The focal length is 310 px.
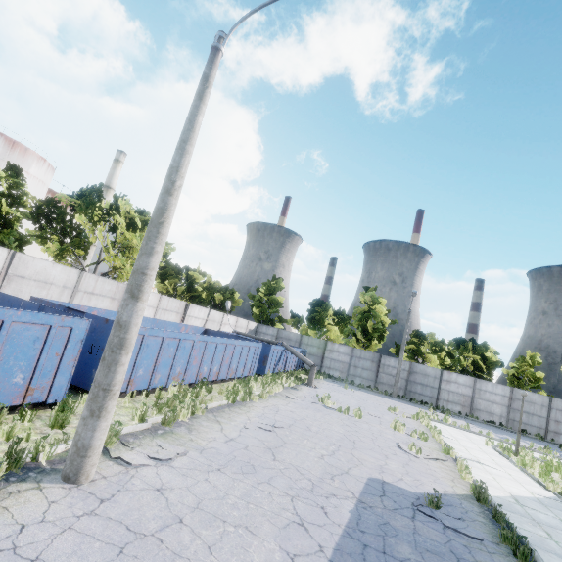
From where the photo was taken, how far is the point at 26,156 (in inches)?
1485

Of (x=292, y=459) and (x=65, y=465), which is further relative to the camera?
(x=292, y=459)

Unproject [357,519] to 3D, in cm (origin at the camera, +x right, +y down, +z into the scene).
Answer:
(154, 478, 626)

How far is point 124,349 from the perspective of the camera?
5.48 m

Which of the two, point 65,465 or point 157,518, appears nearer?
point 157,518

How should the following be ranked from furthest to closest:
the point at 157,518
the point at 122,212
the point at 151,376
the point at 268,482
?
the point at 122,212
the point at 151,376
the point at 268,482
the point at 157,518

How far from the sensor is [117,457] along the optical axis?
6.13m

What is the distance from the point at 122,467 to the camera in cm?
592

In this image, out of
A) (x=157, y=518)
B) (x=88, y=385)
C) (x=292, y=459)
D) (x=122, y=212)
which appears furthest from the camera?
(x=122, y=212)

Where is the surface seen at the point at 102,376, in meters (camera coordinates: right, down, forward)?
(-3.08, 1.65, 5.35)

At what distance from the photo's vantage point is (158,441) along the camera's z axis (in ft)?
24.4

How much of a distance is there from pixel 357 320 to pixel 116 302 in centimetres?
2586

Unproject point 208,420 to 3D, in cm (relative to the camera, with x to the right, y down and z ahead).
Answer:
(-230, 441, 984)

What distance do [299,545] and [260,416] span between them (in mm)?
6973

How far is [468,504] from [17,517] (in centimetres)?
1006

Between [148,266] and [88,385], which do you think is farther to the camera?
[88,385]

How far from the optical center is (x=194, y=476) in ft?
20.6

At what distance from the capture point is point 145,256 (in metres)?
5.73

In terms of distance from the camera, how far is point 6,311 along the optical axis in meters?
6.24

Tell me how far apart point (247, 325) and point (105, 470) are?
2903cm

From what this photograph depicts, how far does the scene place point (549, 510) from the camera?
9.71m

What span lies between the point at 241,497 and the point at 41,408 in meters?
5.33

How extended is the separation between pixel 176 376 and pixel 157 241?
792 centimetres
